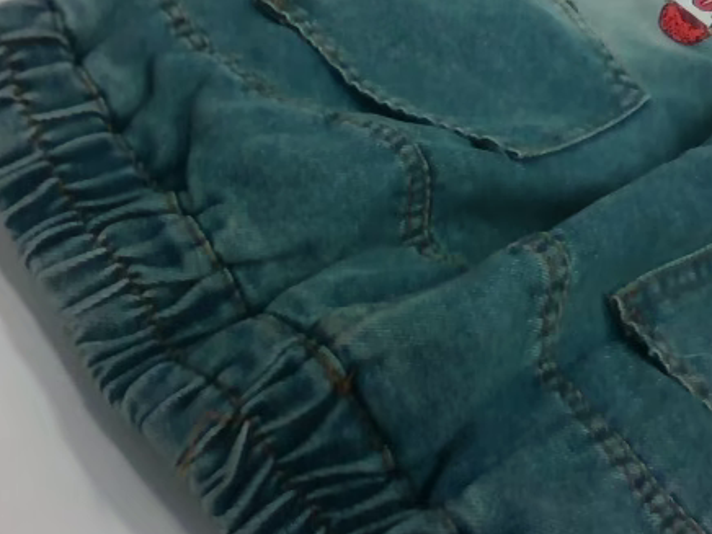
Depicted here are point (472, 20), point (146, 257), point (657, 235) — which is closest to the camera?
point (146, 257)

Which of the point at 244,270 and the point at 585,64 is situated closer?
the point at 244,270

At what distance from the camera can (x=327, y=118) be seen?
0.290 metres

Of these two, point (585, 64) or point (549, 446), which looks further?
point (585, 64)

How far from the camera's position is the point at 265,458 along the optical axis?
0.222 m

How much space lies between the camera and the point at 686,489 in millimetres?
255

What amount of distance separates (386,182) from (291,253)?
3.9cm

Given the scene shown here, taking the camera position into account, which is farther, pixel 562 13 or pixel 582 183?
pixel 562 13

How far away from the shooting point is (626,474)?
252 mm

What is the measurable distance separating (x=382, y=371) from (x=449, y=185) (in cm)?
7.6

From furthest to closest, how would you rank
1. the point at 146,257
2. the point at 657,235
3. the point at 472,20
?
the point at 472,20 > the point at 657,235 > the point at 146,257

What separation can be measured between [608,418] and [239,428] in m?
0.101

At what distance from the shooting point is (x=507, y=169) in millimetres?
303

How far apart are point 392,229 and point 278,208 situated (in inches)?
1.40

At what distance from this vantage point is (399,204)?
0.281 metres

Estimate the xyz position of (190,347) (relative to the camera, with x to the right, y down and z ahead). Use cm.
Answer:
(-4.0, 1.9, 24.0)

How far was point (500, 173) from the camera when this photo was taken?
301 mm

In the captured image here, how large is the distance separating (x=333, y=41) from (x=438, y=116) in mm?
46

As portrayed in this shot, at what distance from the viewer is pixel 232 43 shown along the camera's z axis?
0.318 metres

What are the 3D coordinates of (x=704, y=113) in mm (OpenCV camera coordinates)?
(134, -59, 384)

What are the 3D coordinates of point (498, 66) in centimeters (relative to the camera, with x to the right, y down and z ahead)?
(5.2, -7.3, 36.3)

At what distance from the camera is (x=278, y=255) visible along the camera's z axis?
10.08 inches

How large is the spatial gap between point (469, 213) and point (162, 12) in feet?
0.373
